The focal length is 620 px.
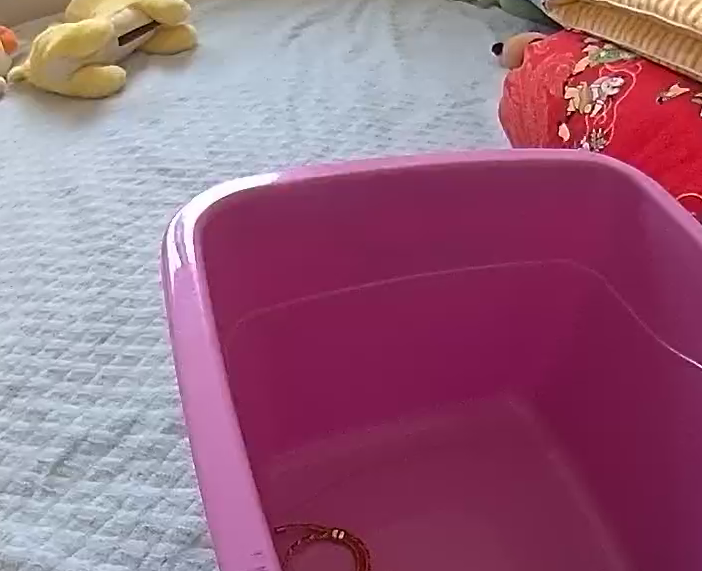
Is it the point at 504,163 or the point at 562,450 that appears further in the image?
the point at 562,450

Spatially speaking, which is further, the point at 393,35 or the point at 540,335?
the point at 393,35

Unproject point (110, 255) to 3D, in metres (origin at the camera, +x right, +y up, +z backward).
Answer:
(-0.206, 0.033, -0.506)

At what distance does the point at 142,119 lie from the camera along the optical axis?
690 millimetres

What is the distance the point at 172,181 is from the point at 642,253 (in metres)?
0.446

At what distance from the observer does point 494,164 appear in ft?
0.963

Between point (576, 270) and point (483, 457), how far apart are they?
0.443 feet

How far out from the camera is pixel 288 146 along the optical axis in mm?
644

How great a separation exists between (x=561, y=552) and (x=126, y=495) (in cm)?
27.4

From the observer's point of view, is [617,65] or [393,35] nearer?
[617,65]

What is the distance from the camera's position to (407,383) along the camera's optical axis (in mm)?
371

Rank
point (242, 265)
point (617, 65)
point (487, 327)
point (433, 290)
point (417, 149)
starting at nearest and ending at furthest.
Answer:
point (242, 265), point (433, 290), point (487, 327), point (617, 65), point (417, 149)

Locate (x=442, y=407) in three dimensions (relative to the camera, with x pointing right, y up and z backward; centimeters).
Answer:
(6.0, -7.9, -39.6)

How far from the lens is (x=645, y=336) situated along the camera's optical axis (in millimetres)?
311

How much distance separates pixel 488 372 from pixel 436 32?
72.6cm

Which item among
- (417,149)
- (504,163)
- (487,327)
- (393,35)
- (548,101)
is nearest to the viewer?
(504,163)

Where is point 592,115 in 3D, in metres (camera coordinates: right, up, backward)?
(0.189, 0.144, -0.455)

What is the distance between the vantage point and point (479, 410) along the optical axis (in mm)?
403

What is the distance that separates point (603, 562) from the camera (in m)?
0.329

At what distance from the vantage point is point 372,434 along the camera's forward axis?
0.380 meters

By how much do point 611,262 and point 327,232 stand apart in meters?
0.162

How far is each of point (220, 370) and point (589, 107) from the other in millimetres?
398

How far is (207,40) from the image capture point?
2.877 feet
